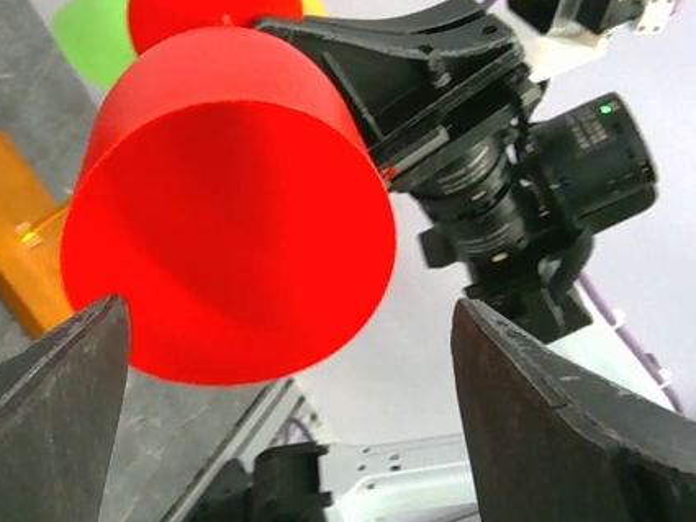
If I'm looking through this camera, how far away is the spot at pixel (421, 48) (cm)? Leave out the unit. 31.5
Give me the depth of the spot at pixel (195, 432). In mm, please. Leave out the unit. 759
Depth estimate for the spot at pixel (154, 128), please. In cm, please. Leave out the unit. 15.3
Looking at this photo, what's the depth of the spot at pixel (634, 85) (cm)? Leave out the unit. 78.6
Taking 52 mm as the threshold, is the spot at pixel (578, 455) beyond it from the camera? yes
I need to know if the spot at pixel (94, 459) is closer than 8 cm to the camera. no
